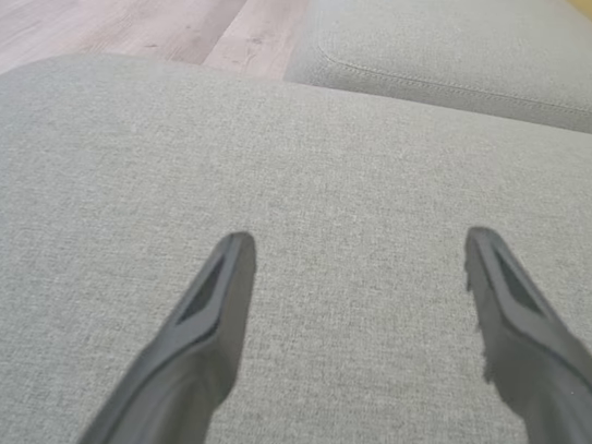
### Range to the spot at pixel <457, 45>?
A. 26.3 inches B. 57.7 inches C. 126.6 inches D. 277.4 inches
A.

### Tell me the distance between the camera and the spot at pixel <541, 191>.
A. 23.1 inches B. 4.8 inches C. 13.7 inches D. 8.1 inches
C.

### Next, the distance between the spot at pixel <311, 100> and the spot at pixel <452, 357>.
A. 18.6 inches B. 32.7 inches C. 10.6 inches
C.

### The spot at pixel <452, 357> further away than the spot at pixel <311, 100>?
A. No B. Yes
A.

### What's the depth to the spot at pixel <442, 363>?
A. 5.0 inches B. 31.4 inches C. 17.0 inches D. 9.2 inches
D.

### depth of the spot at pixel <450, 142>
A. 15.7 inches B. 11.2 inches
A.

